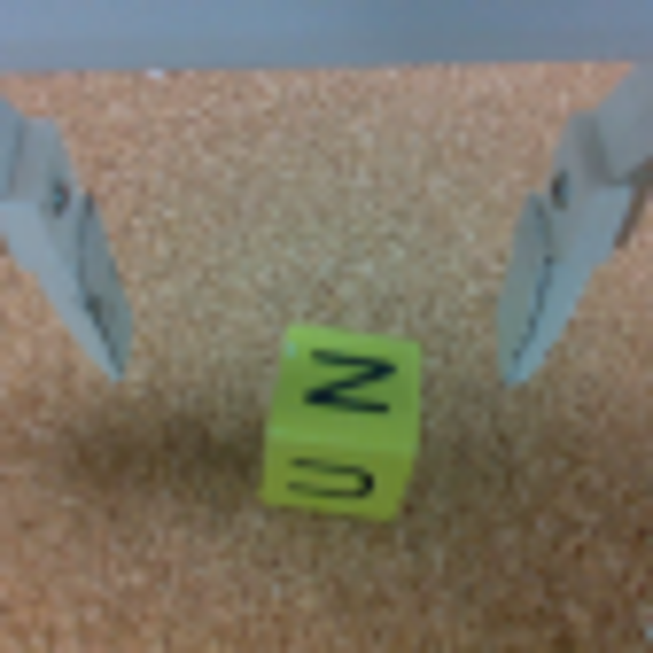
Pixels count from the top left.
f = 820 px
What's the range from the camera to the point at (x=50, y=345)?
About 9.2 in

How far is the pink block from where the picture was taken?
I can't see the pink block here.

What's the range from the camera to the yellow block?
About 7.4 in

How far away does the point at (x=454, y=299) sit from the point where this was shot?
About 10.2 in

